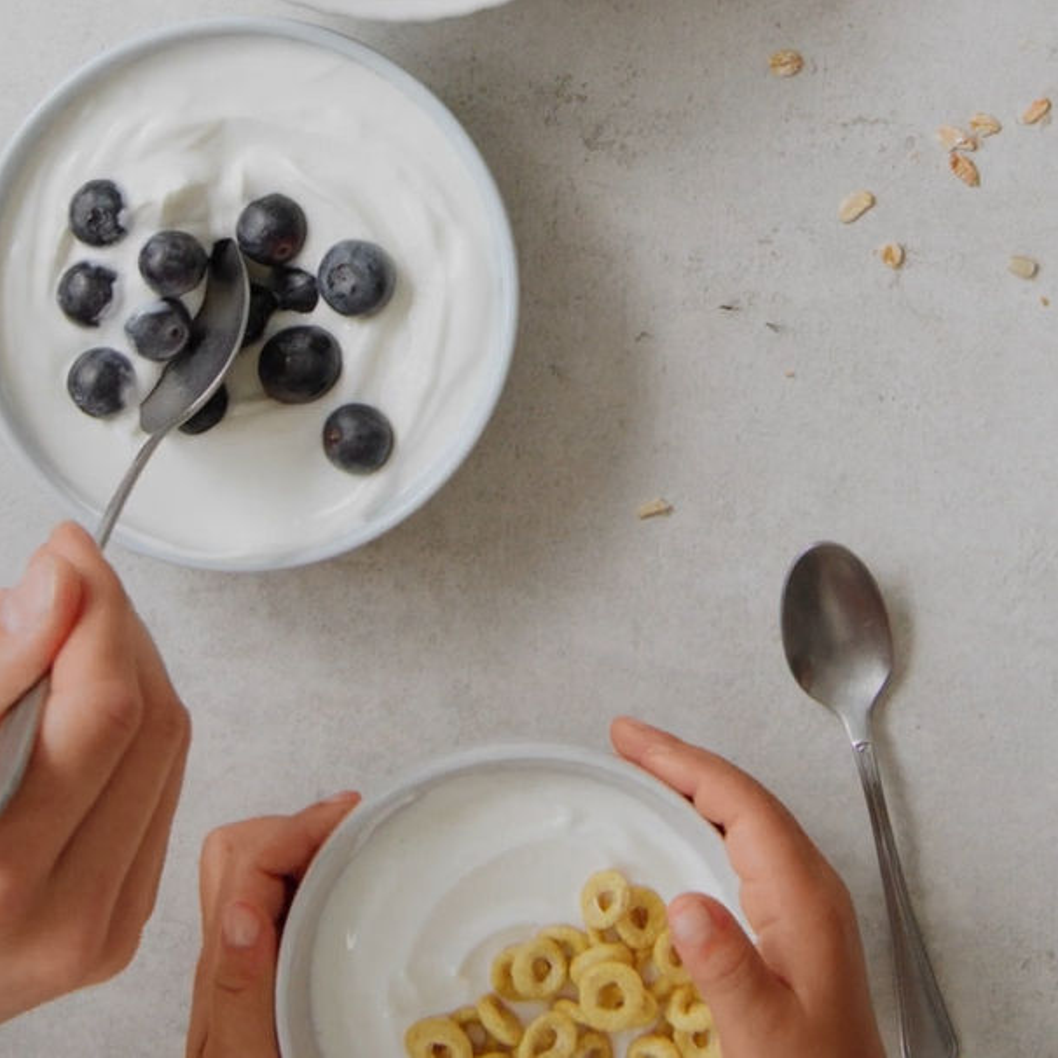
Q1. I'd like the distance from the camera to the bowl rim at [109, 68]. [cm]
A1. 51.6cm

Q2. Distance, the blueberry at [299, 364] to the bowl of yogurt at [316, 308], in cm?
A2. 1.6cm

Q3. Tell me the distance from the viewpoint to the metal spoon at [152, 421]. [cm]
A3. 50.9cm

